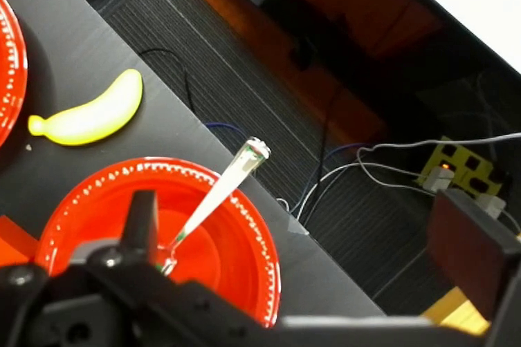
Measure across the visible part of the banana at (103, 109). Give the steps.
Physical size: about 8.5 cm
Opposite edges: (46, 137), (143, 90)
Apparent size = sqrt((143 - 46)^2 + (137 - 90)^2) = 108 px
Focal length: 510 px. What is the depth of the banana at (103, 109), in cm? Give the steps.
Distance from the camera = focal length * physical size / apparent size = 510 * 8.5 / 108 = 40.1 cm
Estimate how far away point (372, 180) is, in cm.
118.3
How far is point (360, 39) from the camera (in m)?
1.20
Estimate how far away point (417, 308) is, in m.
1.18
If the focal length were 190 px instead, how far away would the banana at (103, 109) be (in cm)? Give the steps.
Distance from the camera = focal length * physical size / apparent size = 190 * 8.5 / 108 = 15.0 cm
